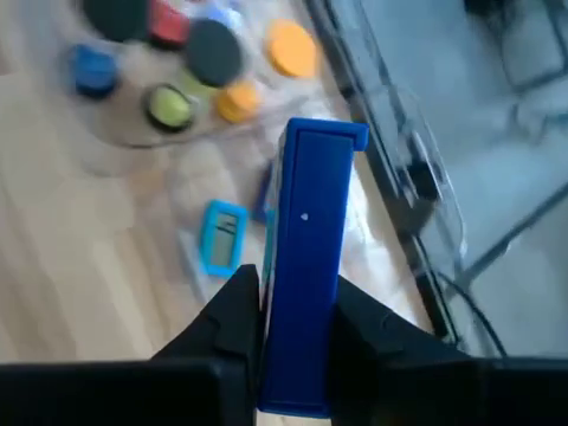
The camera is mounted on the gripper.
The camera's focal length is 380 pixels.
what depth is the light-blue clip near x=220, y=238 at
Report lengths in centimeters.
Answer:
about 32.7 centimeters
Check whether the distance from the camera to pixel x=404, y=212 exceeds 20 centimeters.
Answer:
yes
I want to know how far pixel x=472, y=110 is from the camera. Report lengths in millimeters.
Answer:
about 2273 millimeters
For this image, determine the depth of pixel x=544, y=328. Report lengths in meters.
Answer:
about 2.390 meters
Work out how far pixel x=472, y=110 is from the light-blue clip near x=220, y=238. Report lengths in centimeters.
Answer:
about 233.1 centimeters
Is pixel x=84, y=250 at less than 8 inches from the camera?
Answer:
no
